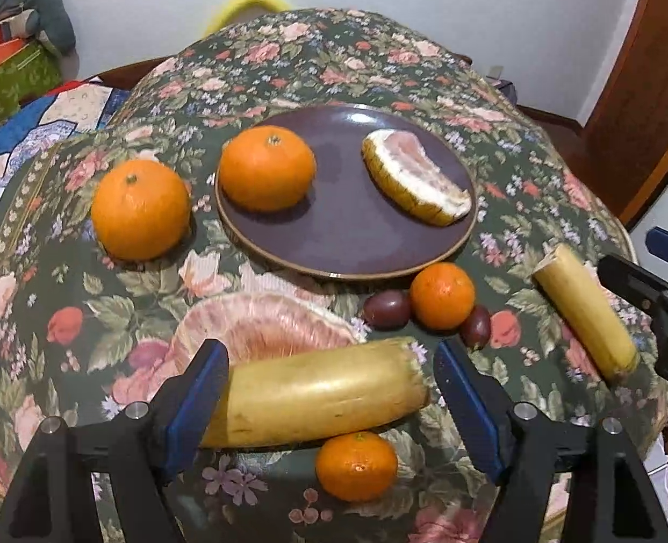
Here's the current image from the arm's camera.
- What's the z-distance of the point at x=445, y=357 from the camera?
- Roughly 0.105 metres from the viewpoint.
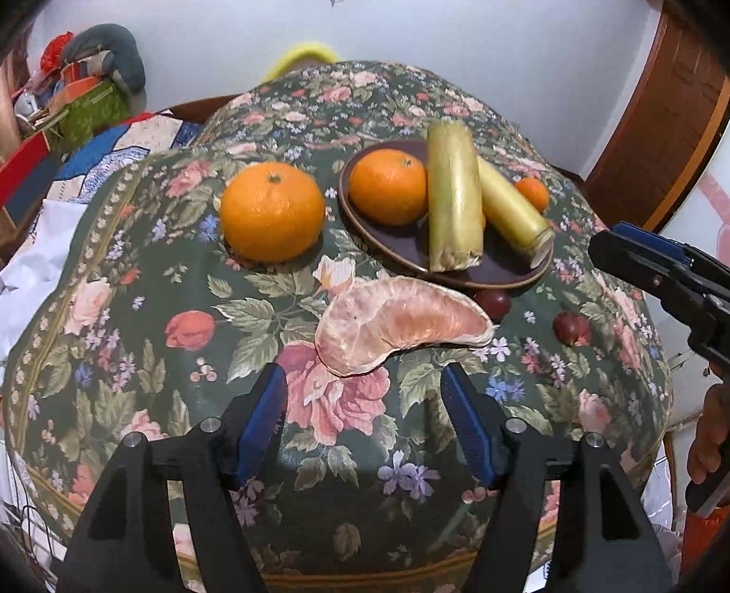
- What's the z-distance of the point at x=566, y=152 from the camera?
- Roughly 1.564 metres from the viewpoint.
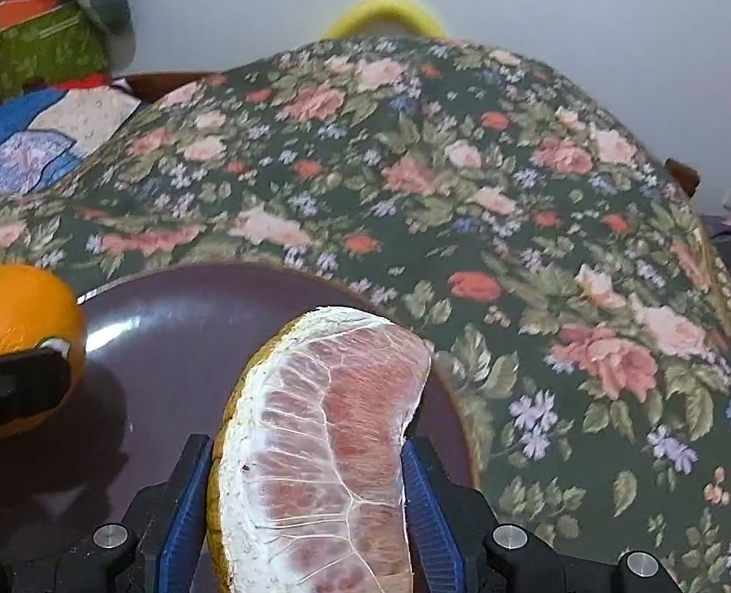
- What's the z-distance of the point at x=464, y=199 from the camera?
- Roughly 0.355 metres from the viewpoint.
